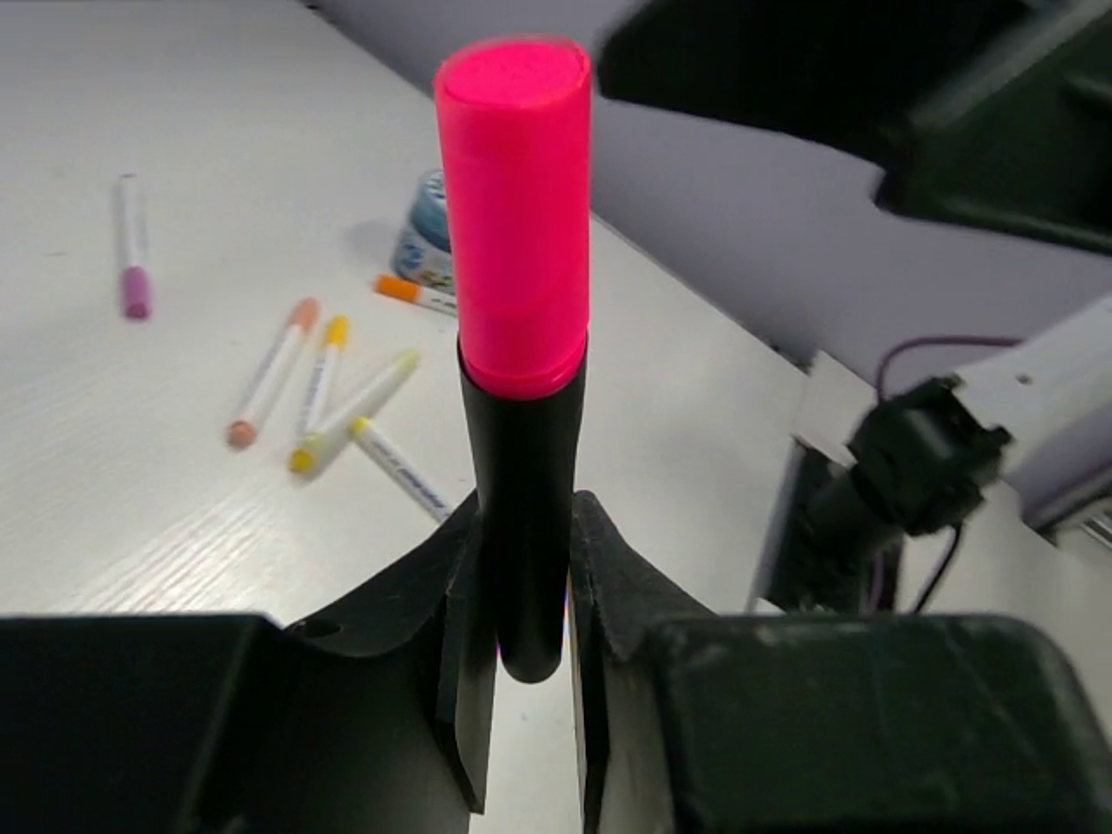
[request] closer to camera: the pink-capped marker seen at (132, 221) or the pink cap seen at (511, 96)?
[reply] The pink cap.
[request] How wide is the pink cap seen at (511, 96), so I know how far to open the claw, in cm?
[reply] About 1.5 cm.
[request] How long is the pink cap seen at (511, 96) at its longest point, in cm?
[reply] About 4.0 cm.
